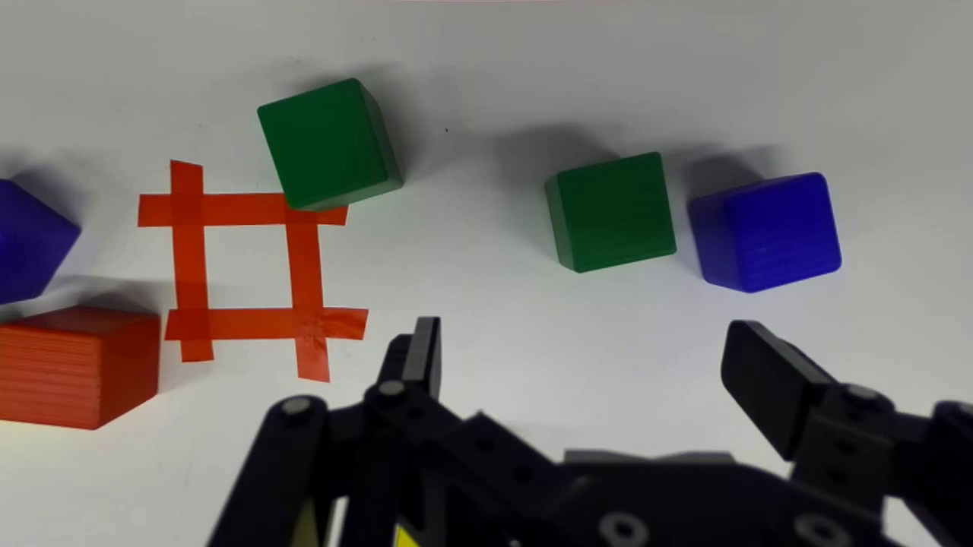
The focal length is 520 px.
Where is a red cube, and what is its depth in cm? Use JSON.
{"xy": [49, 373], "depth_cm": 25.3}
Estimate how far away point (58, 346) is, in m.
0.251
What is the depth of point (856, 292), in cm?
30.1
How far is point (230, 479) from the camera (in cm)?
31.1
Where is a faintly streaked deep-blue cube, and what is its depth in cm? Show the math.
Position in the image: (786, 232)
Endpoints: (754, 183), (777, 286)
Size in pixels = sqrt((777 - 754)**2 + (286 - 183)**2) = 106 px
Actual size ~ 5.1 cm
Distance = focal length * actual size / size in pixels = 520 * 5.1 / 106 = 25.0 cm
